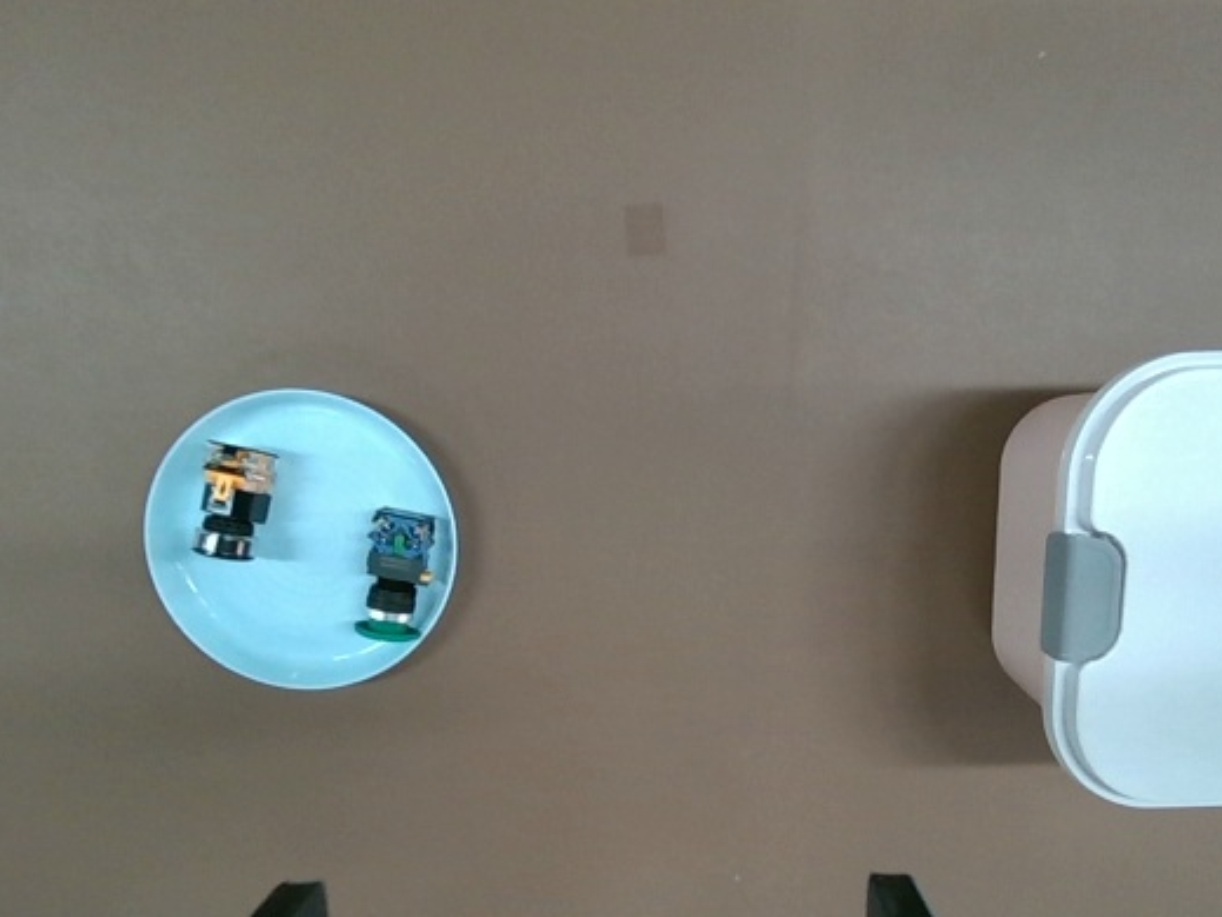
Query: Is the toy figurine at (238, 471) or the blue plate at (273, 617) bigger in real life?
Result: blue plate
Query: To get the blue plate at (273, 617) onto the toy figurine, is the required image direction down or up?
Result: up
Query: Would moving the blue plate at (273, 617) left or right bring it to the horizontal centre of the image?
Result: right
